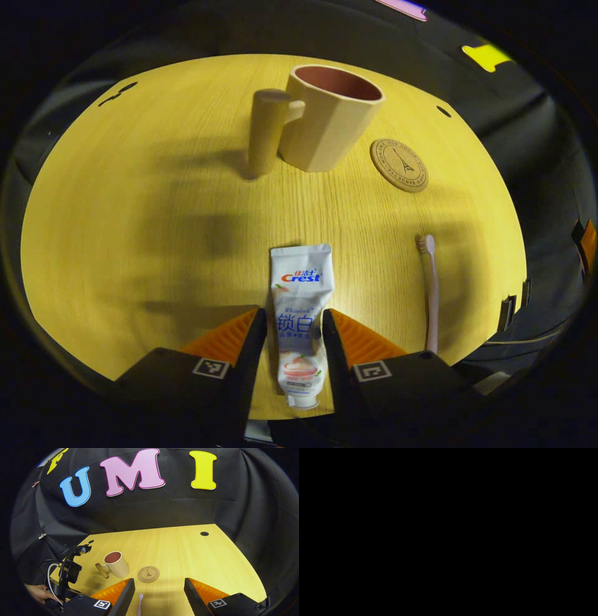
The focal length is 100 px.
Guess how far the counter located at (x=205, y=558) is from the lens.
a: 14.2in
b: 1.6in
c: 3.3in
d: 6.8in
a: 14.2in
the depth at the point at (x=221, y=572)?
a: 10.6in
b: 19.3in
a: 10.6in
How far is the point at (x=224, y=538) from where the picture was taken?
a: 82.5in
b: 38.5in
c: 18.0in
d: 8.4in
c: 18.0in
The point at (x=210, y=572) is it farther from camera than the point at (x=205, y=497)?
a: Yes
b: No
b: No
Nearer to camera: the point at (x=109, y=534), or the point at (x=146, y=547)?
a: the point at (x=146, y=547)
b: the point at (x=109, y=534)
a: the point at (x=146, y=547)
